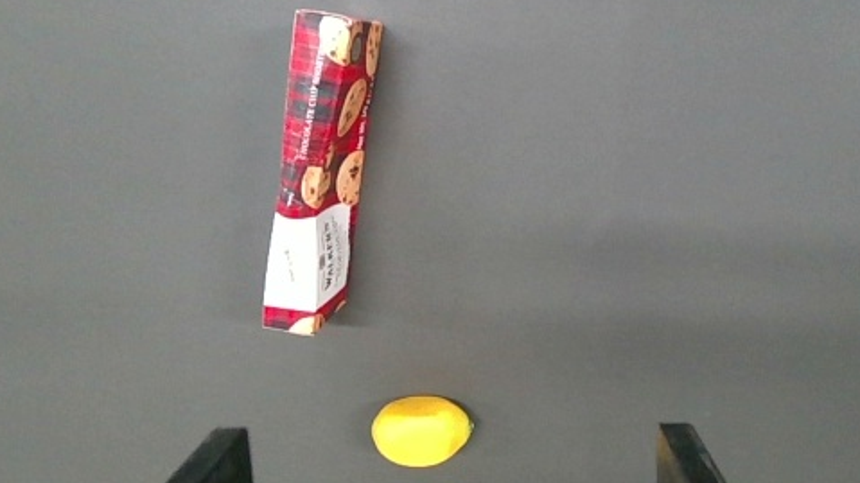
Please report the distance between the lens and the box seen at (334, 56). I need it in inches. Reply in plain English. The estimated depth of the box seen at (334, 56) from the camera is 18.4 inches.
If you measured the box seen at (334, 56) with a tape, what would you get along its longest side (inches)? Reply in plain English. The real-world length of the box seen at (334, 56) comes to approximately 8.9 inches.
